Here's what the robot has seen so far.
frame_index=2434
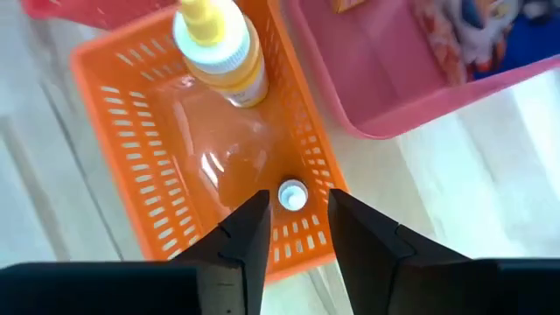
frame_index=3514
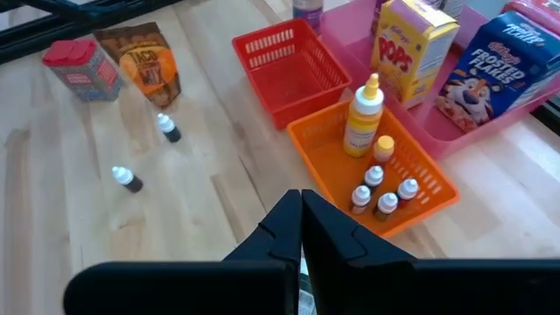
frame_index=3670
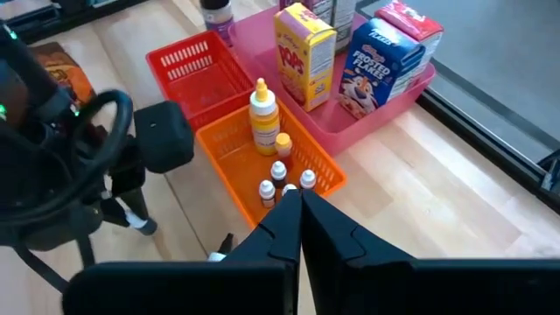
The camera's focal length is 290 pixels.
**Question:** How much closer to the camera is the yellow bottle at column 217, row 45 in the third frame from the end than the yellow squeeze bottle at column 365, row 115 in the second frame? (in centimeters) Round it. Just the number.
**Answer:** 18

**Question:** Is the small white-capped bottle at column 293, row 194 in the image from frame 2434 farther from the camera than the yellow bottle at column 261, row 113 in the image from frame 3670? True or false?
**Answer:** false

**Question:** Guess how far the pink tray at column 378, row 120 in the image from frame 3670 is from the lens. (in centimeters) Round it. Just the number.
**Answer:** 36

